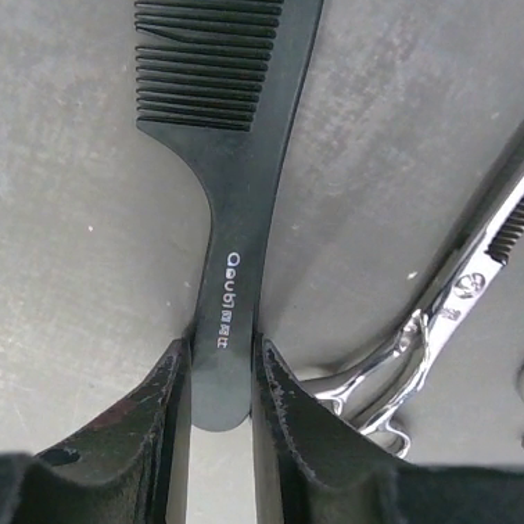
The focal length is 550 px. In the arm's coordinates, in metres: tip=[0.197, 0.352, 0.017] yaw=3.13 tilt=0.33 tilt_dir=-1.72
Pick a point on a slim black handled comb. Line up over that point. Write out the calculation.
Slim black handled comb: pixel (228, 6)
Spot straight below the gripper: (224, 346)
Error right in the image ≈ 0.000 m
Error up in the image ≈ 0.085 m
Image right, in the arm's axes = (cos(yaw), sin(yaw)) = (cos(3.13), sin(3.13)) = (-1.000, 0.012)
Image up, in the arm's axes = (-sin(yaw), cos(yaw)) = (-0.012, -1.000)
Move = error right × image right + error up × image up = 0.000 × (-1.000, 0.012) + 0.085 × (-0.012, -1.000) = (-0.001, -0.085) m
New position = tip + move = (0.197, 0.352) + (-0.001, -0.085) = (0.196, 0.267) m
Distance to move = √((-0.001)² + (-0.085)²) = 0.085 m
Lined up already (within 0.02 m)? 0.085 ≥ 0.02, so no
